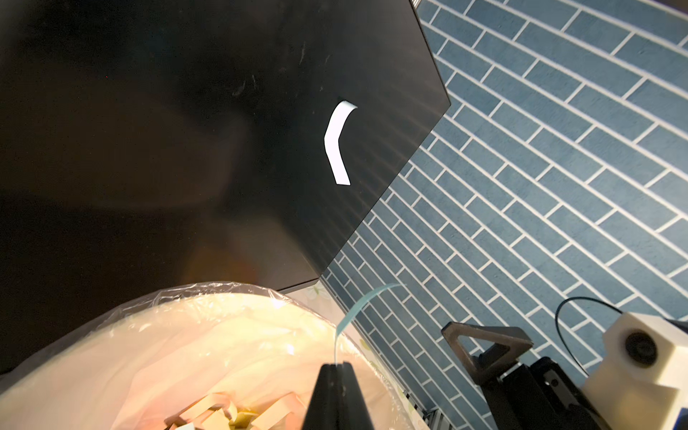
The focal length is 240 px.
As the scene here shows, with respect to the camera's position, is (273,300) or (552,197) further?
(552,197)

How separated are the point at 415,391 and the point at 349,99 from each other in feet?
2.480

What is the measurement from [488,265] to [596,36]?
43.1 centimetres

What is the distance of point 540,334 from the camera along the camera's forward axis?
0.517 meters

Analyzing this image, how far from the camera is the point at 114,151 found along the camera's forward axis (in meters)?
0.125

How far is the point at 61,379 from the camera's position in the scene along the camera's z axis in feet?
0.369

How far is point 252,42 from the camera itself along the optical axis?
0.132 meters

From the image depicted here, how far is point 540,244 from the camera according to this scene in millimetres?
498

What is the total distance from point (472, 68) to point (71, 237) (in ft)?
2.230

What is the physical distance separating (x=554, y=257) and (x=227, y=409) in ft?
2.042

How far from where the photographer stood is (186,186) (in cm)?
16.4

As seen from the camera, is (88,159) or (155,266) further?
(155,266)

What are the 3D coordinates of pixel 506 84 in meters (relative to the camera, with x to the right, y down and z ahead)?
(0.351, -0.280, 0.498)

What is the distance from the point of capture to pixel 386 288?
69.9cm

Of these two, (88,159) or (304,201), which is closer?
(88,159)

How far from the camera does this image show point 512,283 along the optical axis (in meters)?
0.533

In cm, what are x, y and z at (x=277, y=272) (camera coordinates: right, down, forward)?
(-8.4, 5.8, 33.7)

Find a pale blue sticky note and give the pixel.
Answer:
(364, 300)
